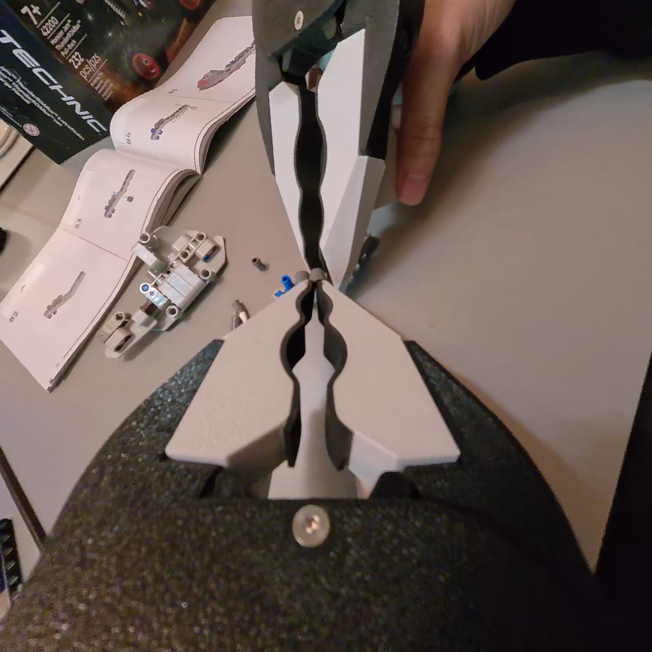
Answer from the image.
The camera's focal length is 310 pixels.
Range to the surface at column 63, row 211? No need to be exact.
28cm

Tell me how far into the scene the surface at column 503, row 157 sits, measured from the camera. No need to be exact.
17cm

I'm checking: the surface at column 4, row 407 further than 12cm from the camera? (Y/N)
Y

